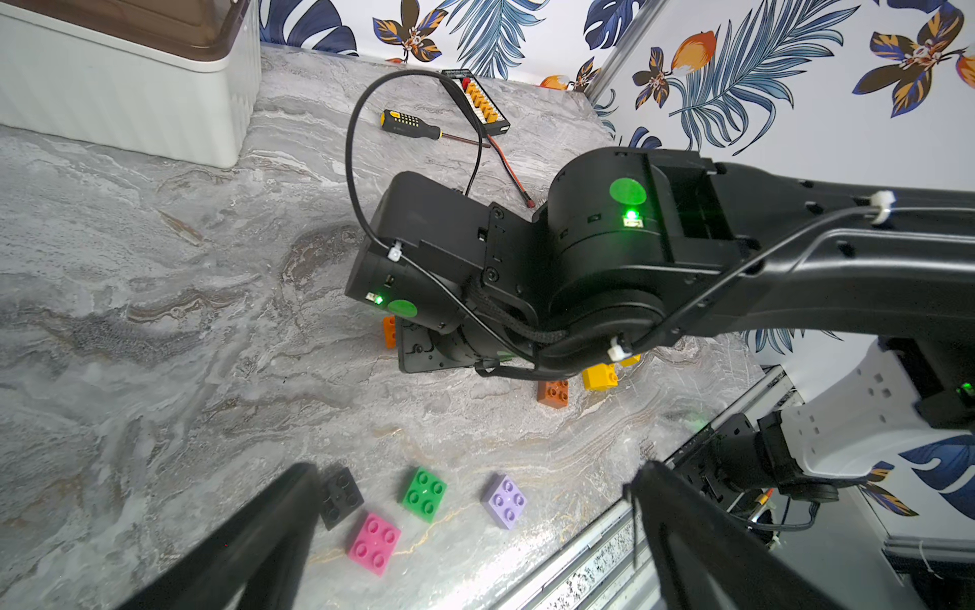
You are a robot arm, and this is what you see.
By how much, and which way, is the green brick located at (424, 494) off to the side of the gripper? 0.050 m left.
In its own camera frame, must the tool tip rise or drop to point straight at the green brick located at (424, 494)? Down, in the camera frame.
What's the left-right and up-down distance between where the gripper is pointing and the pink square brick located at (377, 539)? Go 0.085 m left and 0.213 m down.
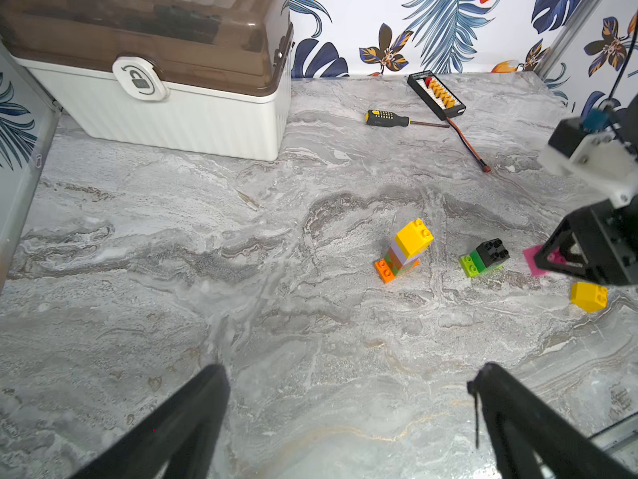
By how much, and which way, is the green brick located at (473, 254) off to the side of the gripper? 0.186 m right.
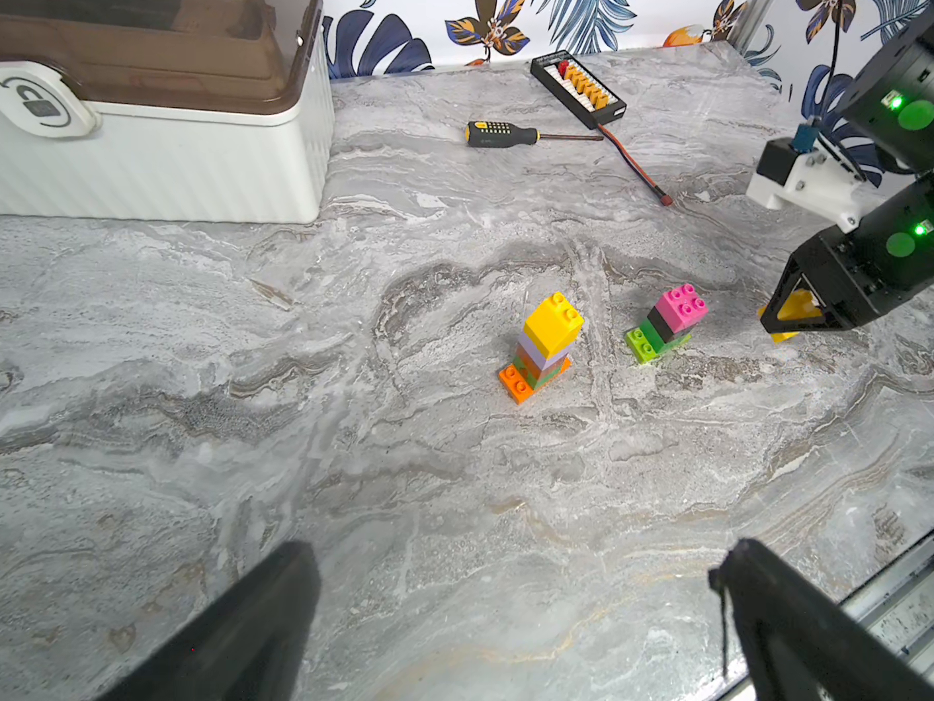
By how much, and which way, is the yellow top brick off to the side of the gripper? 0.023 m right.
